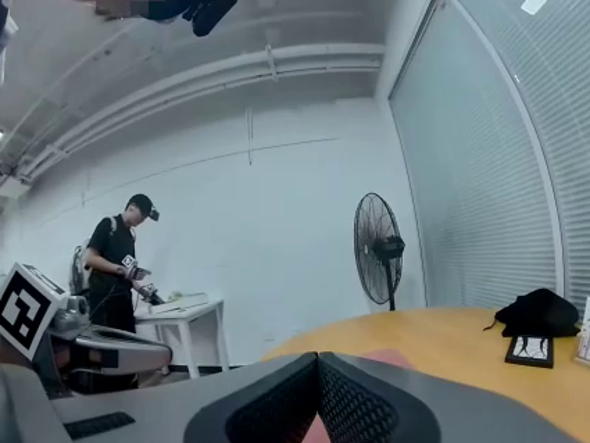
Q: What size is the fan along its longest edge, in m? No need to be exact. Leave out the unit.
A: 0.8
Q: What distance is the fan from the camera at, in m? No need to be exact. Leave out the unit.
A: 1.4
